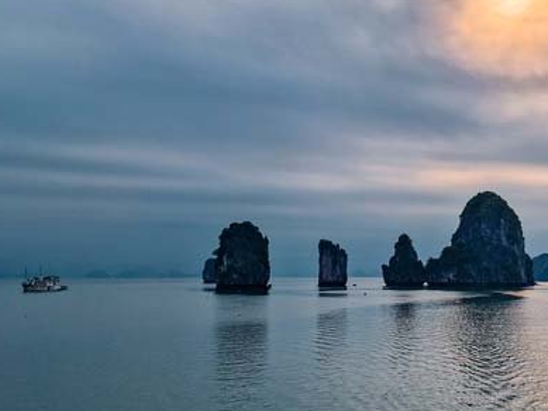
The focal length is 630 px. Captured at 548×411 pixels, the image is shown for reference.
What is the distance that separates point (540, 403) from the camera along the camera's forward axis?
19431 mm

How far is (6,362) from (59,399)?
13.7 m

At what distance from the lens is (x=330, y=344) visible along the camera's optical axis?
41.5 meters

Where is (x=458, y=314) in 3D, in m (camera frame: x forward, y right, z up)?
(70.00, 21.39, -12.63)

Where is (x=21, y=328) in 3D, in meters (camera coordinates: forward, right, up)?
(61.04, -22.48, -11.27)

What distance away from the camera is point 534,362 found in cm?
2935

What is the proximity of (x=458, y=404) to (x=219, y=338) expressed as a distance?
30.1 m

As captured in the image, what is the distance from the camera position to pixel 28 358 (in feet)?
128

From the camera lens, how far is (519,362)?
29.6 meters

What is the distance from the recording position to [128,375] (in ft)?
102

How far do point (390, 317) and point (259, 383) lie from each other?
4282cm

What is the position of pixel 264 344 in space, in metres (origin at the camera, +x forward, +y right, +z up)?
(43.18, -0.49, -9.47)

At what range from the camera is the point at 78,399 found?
25.3 metres

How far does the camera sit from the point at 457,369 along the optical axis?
91.9 feet

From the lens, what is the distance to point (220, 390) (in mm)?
25762

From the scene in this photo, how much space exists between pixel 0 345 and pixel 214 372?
22.2 m

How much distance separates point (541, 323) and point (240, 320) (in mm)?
30394
